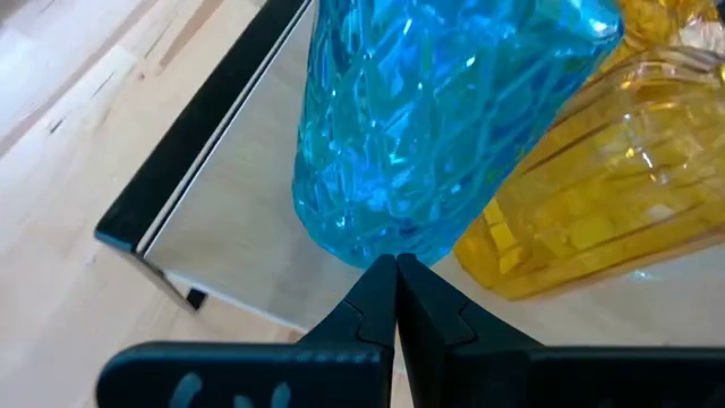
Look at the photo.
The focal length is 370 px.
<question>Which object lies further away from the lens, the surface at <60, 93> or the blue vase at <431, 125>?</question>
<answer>surface at <60, 93></answer>
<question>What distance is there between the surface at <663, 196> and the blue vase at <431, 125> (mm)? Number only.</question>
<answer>63</answer>
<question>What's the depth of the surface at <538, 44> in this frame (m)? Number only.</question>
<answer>0.063</answer>
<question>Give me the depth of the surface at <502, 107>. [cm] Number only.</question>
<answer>7.1</answer>
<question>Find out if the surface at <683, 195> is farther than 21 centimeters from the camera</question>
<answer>Nope.</answer>
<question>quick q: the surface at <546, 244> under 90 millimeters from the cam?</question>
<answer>Nope.</answer>
